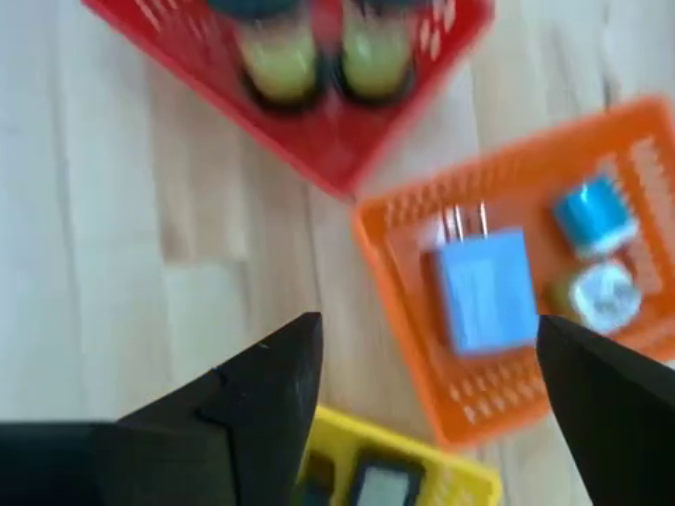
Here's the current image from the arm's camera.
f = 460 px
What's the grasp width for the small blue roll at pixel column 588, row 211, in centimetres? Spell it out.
three centimetres
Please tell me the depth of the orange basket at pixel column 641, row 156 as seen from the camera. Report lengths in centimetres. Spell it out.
twenty-two centimetres
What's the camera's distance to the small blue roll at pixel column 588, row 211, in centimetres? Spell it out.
twenty-three centimetres
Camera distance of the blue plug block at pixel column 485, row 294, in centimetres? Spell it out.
twenty-two centimetres
